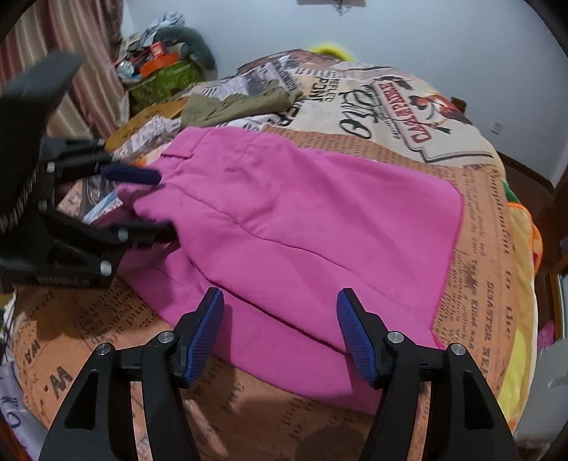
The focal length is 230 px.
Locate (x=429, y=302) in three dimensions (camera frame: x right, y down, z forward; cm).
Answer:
(10.8, 5.2, 13.6)

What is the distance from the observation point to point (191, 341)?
7.1cm

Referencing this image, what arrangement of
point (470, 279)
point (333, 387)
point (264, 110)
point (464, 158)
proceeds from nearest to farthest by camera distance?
point (333, 387) < point (470, 279) < point (464, 158) < point (264, 110)

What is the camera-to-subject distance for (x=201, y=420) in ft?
0.254

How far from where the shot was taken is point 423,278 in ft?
0.478

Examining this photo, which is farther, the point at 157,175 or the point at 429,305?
the point at 157,175

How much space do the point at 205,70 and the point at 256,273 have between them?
1.875m

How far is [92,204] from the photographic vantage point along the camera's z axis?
0.316 m

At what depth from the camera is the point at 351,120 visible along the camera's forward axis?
1.098ft

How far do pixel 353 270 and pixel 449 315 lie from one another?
104 millimetres

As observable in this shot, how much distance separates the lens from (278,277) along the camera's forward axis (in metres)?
0.135

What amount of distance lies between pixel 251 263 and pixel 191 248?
4.3cm

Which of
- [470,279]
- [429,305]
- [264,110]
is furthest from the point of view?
[264,110]

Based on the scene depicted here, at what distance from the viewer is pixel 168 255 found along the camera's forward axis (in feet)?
0.488

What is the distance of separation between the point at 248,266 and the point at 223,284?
1.9 cm

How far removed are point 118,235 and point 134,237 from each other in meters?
0.012

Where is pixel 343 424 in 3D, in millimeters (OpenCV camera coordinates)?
(34, 106, 87)

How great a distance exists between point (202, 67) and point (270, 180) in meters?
1.741

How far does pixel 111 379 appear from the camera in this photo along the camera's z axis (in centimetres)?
4.6

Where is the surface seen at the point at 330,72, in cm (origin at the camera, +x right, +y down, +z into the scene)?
(13.6, -45.3, 52.3)

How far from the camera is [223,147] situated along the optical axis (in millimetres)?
226

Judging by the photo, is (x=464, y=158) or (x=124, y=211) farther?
(x=464, y=158)
